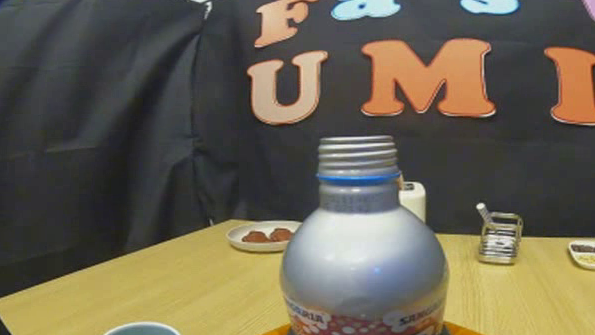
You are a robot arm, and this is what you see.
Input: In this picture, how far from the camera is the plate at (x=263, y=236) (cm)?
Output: approx. 79.9 centimetres
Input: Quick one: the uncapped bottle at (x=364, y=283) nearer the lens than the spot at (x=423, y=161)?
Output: yes
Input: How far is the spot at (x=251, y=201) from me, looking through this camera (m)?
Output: approx. 1.208 metres
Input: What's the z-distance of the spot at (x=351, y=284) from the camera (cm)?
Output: approx. 9.5 centimetres
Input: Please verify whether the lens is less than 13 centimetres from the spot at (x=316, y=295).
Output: yes
